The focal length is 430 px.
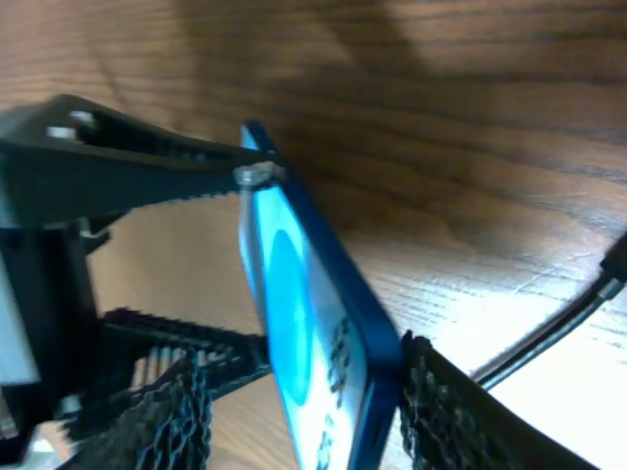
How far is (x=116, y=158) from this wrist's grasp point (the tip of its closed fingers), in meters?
0.068

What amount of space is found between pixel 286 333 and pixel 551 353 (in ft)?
0.317

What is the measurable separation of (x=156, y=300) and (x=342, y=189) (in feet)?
0.656

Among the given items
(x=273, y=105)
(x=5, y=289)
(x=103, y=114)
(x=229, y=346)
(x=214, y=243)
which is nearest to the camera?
(x=5, y=289)

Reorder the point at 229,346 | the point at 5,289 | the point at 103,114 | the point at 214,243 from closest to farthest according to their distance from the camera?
the point at 5,289, the point at 103,114, the point at 229,346, the point at 214,243

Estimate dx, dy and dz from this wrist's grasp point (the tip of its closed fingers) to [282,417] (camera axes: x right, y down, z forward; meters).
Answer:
(-0.013, 0.077, 0.163)

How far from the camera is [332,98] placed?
7.44 inches

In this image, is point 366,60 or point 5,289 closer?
point 5,289

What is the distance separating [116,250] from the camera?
1.136 ft

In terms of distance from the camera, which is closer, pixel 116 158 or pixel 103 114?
pixel 116 158

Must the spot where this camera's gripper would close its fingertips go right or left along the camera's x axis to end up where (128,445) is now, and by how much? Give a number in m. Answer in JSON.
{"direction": "left", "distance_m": 0.022}

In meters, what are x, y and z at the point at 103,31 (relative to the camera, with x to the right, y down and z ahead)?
(-0.148, -0.144, 0.288)

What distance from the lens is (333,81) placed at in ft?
0.612

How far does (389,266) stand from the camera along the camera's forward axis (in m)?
0.190

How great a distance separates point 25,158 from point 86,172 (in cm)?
1.3

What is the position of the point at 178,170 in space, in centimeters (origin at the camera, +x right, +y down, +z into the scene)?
(-3.6, -1.7, 11.0)

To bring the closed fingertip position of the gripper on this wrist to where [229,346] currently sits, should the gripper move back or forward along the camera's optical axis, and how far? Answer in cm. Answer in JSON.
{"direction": "forward", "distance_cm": 7.7}

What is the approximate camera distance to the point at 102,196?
0.332 feet

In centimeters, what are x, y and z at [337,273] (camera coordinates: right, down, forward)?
(0.5, 0.8, 9.4)

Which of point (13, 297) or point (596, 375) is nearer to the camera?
point (13, 297)

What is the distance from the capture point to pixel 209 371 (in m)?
0.166

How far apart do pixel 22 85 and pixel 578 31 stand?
458mm

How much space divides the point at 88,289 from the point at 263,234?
0.241 feet

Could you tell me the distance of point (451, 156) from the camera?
16.3 cm

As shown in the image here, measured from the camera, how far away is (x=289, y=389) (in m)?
0.140

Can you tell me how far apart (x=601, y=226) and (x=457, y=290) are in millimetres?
54

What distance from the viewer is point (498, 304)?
165mm
